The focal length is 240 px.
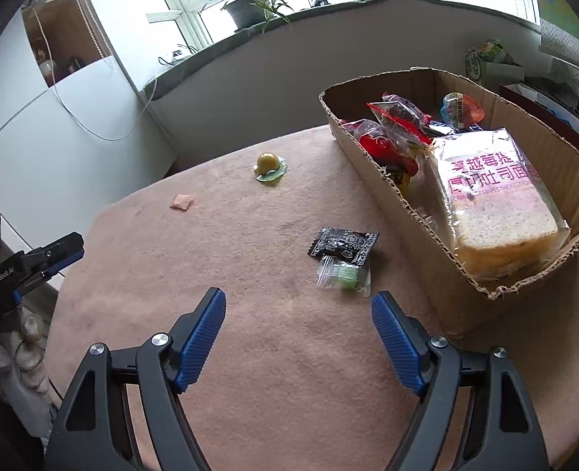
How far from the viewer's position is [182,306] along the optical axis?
193 millimetres

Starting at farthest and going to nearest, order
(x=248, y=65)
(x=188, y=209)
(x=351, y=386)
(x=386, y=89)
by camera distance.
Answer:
1. (x=248, y=65)
2. (x=188, y=209)
3. (x=386, y=89)
4. (x=351, y=386)

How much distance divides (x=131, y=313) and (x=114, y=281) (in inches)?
3.30

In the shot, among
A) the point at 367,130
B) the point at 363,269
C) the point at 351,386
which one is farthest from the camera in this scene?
the point at 367,130

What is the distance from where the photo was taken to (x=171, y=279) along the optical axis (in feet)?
0.721

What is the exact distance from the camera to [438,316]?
0.115m

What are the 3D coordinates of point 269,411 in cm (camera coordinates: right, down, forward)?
(-1.3, 10.8, 11.6)

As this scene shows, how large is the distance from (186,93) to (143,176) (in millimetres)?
312

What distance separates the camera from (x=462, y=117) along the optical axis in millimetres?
166

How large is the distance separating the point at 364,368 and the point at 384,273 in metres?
0.065

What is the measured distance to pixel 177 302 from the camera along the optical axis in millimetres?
197

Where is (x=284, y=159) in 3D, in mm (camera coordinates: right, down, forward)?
(-7, -93, 280)

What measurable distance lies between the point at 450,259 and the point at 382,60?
726 mm

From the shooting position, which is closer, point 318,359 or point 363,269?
point 318,359

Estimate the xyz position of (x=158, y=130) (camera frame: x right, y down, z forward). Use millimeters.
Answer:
(-498, -392, 736)

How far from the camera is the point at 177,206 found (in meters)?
0.302

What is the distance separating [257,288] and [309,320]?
51mm

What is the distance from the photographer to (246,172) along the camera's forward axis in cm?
29.1

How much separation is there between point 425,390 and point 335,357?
3.05 inches

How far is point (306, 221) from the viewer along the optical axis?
20.5 centimetres

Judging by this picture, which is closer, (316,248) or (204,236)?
(316,248)

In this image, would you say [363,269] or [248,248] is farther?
[248,248]

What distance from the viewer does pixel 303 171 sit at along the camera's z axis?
0.252 m
